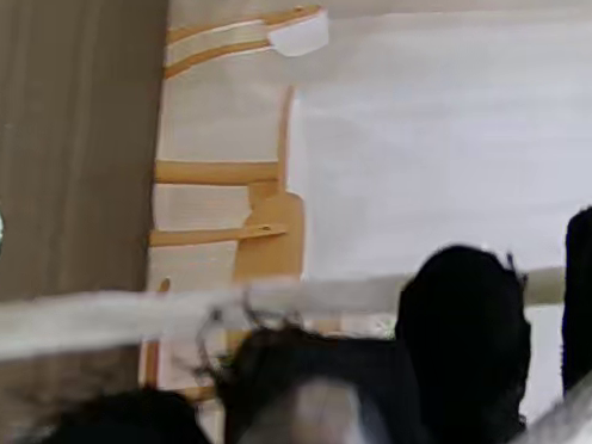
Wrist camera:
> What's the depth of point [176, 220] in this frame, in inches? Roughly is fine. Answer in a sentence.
Point [176, 220] appears at a camera distance of 20 inches.
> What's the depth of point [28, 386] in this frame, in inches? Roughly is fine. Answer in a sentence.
Point [28, 386] appears at a camera distance of 14 inches.
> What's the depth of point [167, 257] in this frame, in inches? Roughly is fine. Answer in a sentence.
Point [167, 257] appears at a camera distance of 19 inches.
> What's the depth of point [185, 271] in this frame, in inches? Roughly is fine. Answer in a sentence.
Point [185, 271] appears at a camera distance of 19 inches.
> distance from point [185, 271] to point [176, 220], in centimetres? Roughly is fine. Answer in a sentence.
The straight-line distance between point [185, 271] and point [176, 220] is 4 centimetres.
